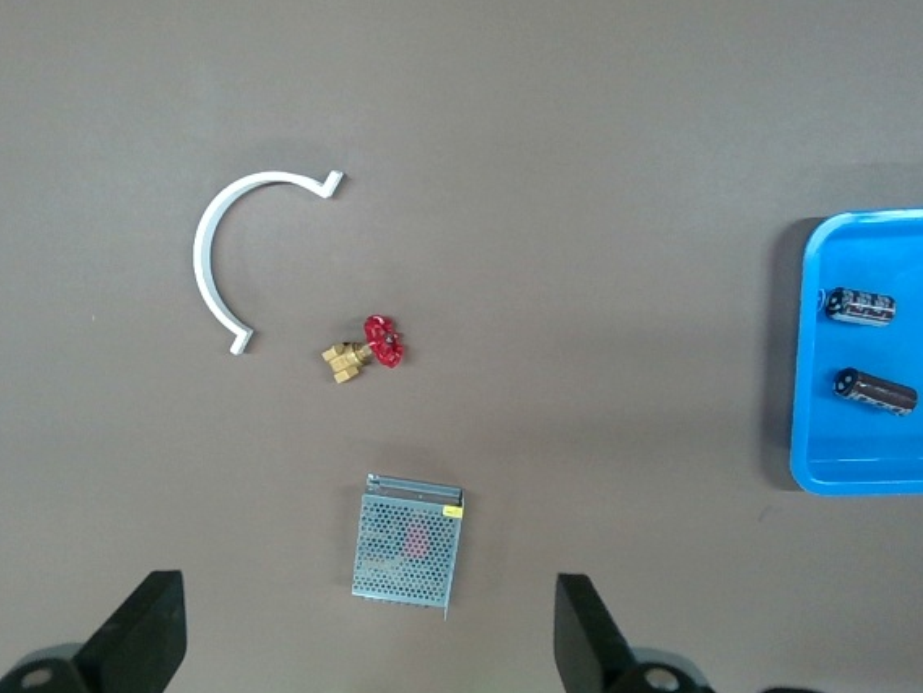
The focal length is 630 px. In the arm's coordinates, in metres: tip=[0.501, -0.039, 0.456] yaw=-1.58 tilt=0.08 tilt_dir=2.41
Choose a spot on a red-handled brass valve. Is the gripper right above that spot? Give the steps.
Red-handled brass valve: pixel (347, 356)
Where the gripper would land: (423, 364)
Gap right in the picture ≈ -0.071 m
Gap up in the picture ≈ 0.012 m
Picture right, in the arm's axes = (cos(yaw), sin(yaw)) = (cos(-1.58), sin(-1.58)) = (-0.009, -1.000)
Picture up, in the arm's axes = (-sin(yaw), cos(yaw)) = (1.000, -0.009)
Move = gap right * picture right + gap up * picture up = -0.071 * (-0.009, -1.000) + 0.012 * (1.000, -0.009) = (0.013, 0.071) m
Goal = tip + move = (0.501, -0.039) + (0.013, 0.071) = (0.514, 0.032) m
Length of the move = sqrt(0.013^2 + 0.071^2) = 0.072 m
Lined up (within 0.02 m)? 0.072 >= 0.02, so no
